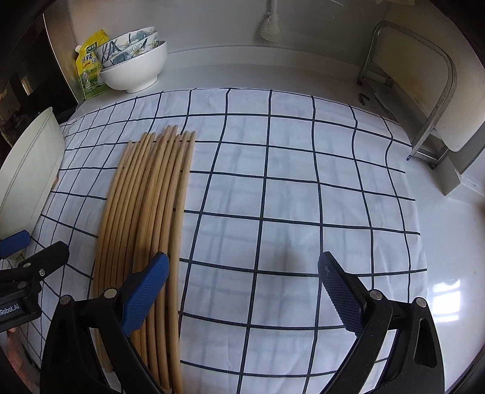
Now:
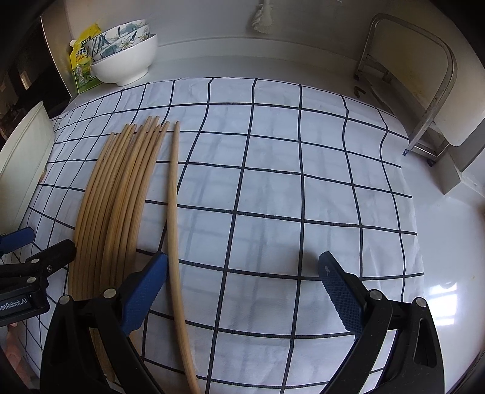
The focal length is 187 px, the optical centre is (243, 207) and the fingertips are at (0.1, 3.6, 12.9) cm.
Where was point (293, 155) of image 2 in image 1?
[308, 164]
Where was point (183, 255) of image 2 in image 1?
[214, 260]
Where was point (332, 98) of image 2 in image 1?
[342, 109]
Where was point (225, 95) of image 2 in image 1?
[242, 106]
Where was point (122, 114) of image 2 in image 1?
[137, 122]
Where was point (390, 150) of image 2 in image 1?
[395, 156]
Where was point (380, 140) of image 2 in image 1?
[386, 148]
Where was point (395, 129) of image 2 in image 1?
[399, 137]
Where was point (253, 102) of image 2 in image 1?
[269, 114]
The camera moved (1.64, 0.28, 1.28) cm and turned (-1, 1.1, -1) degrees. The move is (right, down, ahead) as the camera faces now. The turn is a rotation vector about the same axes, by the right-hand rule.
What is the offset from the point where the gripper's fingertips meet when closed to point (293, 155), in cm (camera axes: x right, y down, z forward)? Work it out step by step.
In image 1: (308, 164)
Lens distortion: too large to triangulate
Depth ≈ 15.2 cm
Right of the camera ≈ 4.3 cm
Down from the camera ≈ -4.4 cm
From the fingertips = (right, down, depth) - fingertips = (4.3, -4.4, 15.2) - (0.1, 3.6, 12.9) = (4.2, -8.0, 2.3) cm
Between the fingers? no
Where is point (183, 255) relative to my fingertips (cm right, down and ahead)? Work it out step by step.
In image 1: (214, 260)
Lens distortion: too large to triangulate
Depth ≈ 11.6 cm
Right of the camera ≈ -4.0 cm
Down from the camera ≈ 3.2 cm
From the fingertips = (right, down, depth) - fingertips = (-4.0, 3.2, 11.6) - (0.1, 3.6, 12.9) = (-4.1, -0.4, -1.3) cm
Between the fingers? maybe
